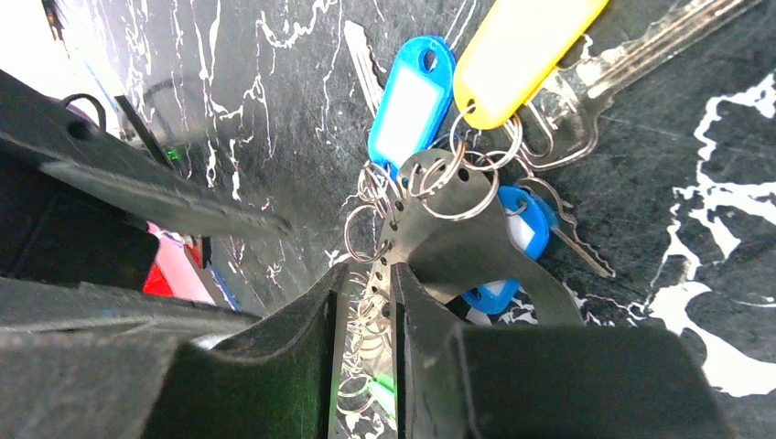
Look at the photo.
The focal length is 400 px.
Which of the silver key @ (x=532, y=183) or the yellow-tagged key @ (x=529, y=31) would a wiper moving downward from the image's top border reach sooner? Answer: the yellow-tagged key
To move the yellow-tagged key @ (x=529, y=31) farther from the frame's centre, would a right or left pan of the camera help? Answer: left
